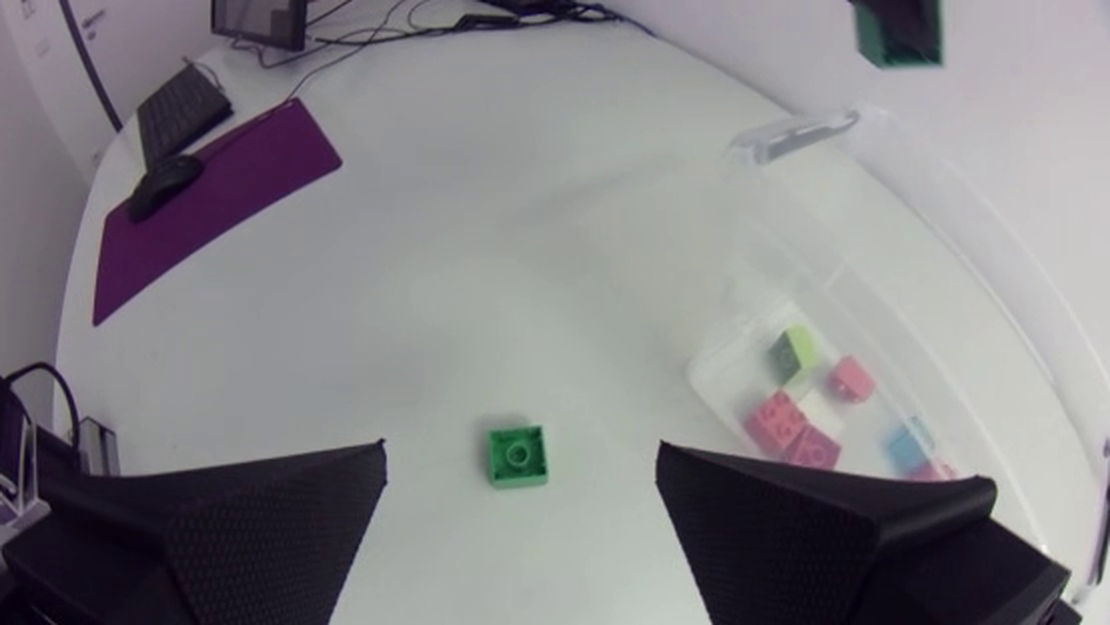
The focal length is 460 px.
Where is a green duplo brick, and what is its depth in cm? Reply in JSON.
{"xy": [515, 443], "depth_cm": 26.7}
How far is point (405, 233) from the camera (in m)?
0.38
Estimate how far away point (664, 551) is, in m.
0.24
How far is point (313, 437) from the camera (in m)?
0.28
